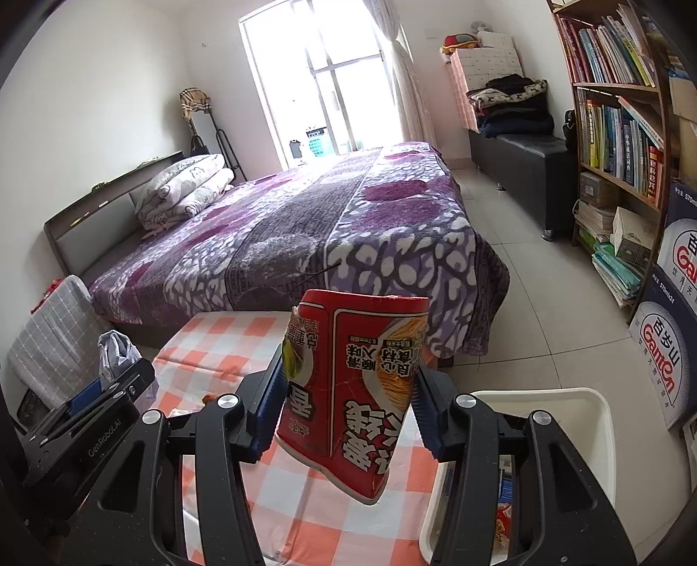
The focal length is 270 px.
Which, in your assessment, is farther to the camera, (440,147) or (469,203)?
(440,147)

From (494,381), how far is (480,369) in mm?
50

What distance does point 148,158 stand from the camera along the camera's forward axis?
163.7 centimetres

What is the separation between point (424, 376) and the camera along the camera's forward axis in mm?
89

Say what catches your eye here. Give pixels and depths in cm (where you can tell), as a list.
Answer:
- white bin (587, 435)
- bookshelf (619, 131)
- red instant-noodle cup (353, 401): 8.9 cm
- black bench (519, 174): 103.7 cm

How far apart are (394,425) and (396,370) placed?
0.022 meters

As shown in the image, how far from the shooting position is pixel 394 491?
0.216m

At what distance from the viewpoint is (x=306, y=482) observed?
0.245 m

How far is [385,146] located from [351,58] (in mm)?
1185

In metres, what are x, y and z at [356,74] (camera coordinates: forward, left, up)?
(1.893, -0.070, 1.904)

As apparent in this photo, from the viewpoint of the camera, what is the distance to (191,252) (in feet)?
2.517

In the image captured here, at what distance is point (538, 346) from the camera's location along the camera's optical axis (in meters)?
0.572

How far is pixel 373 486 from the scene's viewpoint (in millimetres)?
85

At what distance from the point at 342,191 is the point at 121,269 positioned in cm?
124.8

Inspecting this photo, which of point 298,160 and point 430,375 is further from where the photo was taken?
point 298,160

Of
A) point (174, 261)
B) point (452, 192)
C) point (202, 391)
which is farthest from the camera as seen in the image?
point (174, 261)

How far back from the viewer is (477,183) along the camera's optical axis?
1683 millimetres

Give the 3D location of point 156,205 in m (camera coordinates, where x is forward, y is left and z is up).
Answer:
(1.410, 1.296, 0.532)
